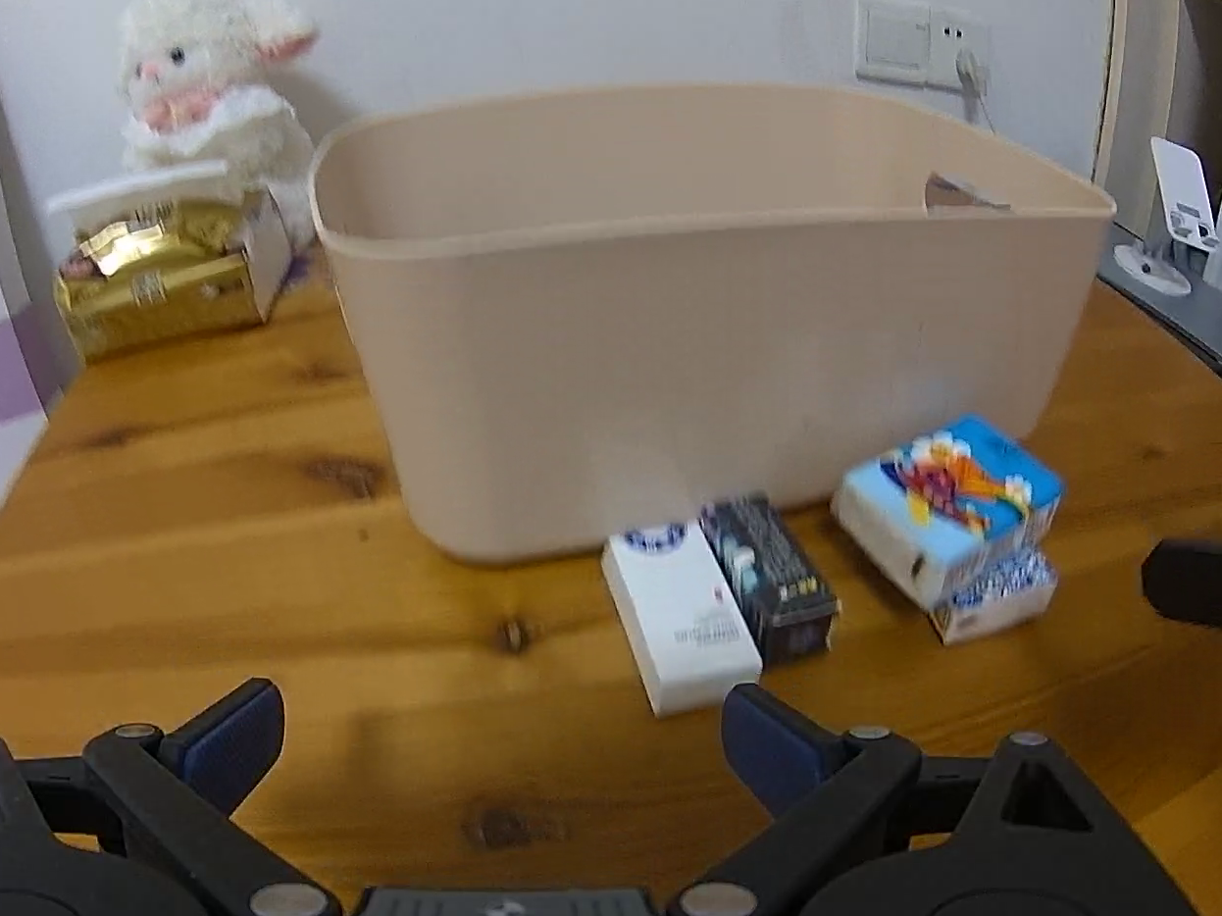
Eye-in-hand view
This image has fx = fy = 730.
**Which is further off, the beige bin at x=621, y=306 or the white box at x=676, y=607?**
white box

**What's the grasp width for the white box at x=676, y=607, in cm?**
3.3

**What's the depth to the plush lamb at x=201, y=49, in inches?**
16.0

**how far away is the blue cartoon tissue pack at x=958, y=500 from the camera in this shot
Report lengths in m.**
0.191

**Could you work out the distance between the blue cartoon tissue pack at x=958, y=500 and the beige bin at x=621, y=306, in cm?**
11.9

